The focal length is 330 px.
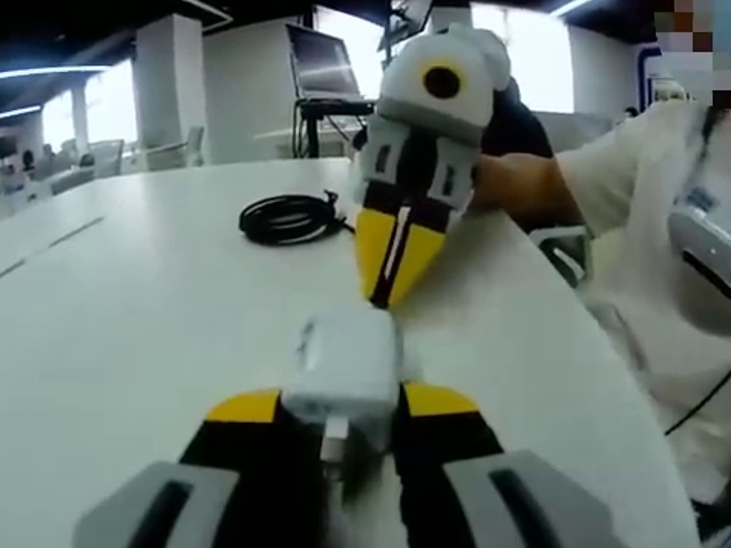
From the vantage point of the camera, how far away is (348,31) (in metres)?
3.747

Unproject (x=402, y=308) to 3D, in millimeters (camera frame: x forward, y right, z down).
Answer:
(190, 22, 20)

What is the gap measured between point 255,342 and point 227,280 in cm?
7.7

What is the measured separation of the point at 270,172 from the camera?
626 mm

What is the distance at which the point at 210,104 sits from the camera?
4164 millimetres

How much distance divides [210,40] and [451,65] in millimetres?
5624

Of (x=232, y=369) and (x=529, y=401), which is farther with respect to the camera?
(x=232, y=369)

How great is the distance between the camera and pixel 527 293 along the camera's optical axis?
0.196 metres

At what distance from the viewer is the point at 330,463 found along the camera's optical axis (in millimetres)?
84

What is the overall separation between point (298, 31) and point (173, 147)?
10.379 ft

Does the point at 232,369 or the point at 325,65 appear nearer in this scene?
the point at 232,369

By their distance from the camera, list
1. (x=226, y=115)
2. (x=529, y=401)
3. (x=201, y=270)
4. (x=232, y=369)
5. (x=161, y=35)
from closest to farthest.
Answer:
(x=529, y=401) → (x=232, y=369) → (x=201, y=270) → (x=161, y=35) → (x=226, y=115)

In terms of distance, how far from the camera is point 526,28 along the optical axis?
11.383 ft

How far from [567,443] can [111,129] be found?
6325mm

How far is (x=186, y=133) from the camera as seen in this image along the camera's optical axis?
3.452 m

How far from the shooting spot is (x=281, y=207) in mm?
299

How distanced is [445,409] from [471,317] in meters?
0.094

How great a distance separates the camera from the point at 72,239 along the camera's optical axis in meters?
0.307

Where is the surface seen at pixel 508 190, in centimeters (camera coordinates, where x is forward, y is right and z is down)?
(34.5, 16.9, -9.3)

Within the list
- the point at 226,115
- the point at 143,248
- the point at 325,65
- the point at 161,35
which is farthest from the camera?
the point at 226,115

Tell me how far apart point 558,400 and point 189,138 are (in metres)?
3.982

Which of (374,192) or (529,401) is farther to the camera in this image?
(374,192)

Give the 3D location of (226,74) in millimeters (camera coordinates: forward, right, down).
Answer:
(3972, -2131, -3080)
